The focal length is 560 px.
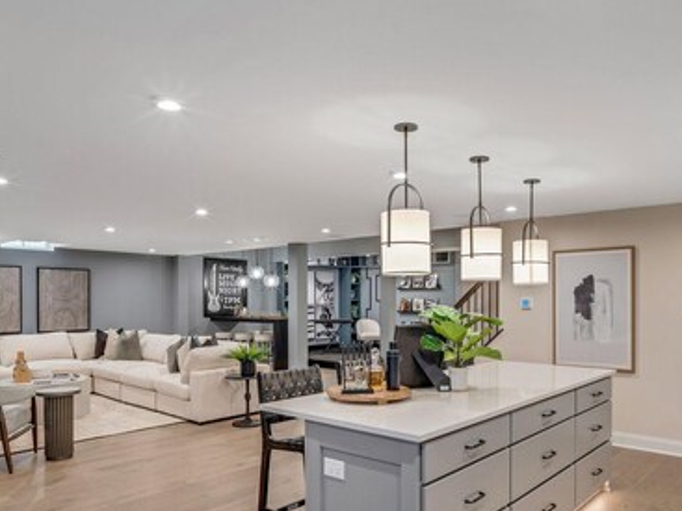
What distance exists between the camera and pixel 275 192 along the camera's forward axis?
465 centimetres

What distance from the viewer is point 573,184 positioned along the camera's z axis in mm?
4126

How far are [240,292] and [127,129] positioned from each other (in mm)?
8861

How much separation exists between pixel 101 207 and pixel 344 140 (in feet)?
10.5

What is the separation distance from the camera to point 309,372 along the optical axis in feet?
11.2

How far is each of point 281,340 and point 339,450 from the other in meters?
7.88

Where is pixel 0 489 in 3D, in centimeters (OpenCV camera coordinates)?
(-250, 174, 420)

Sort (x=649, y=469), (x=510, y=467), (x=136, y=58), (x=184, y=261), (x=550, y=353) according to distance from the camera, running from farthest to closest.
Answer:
1. (x=184, y=261)
2. (x=550, y=353)
3. (x=649, y=469)
4. (x=510, y=467)
5. (x=136, y=58)

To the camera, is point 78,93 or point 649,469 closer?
point 78,93

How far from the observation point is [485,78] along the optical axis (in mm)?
2254

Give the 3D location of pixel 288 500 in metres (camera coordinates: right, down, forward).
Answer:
(-0.35, 1.70, 3.78)

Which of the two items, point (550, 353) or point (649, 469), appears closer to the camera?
point (649, 469)

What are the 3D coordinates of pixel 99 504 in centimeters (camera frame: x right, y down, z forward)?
(-164, 171, 383)

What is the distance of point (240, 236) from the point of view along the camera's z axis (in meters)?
7.81

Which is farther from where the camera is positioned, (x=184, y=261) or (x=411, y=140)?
(x=184, y=261)

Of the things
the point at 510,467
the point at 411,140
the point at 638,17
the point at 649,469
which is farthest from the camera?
the point at 649,469

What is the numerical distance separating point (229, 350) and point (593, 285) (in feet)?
13.5

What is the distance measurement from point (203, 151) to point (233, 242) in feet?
17.2

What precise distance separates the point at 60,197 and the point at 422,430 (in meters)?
4.07

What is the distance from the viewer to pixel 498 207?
5.25 meters

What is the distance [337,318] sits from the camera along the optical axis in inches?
558

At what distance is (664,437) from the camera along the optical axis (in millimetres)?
4761

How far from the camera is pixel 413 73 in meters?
2.22
